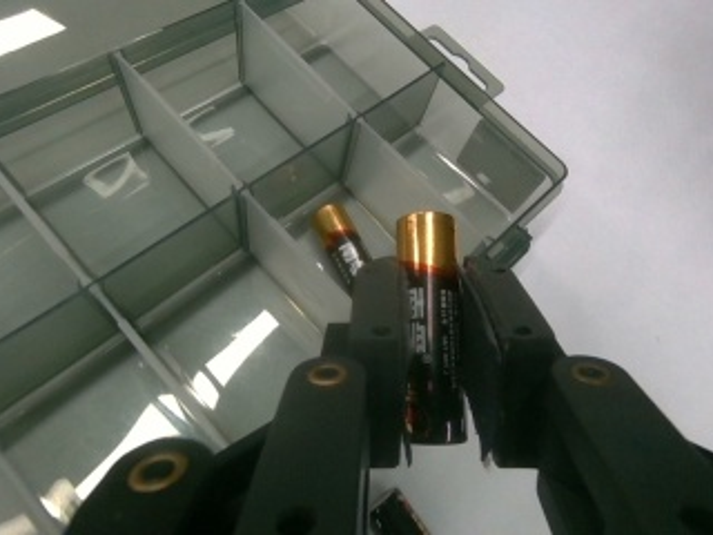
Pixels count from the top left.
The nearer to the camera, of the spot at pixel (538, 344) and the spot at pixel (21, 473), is the spot at pixel (538, 344).
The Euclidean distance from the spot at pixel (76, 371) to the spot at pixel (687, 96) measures 328 mm.
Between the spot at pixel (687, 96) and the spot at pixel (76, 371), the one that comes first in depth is the spot at pixel (76, 371).
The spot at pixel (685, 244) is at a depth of 225 mm.
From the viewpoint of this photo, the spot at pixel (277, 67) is 182 mm away.
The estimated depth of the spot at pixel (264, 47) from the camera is 181 mm.
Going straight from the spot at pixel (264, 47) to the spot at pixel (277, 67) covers 8 mm.
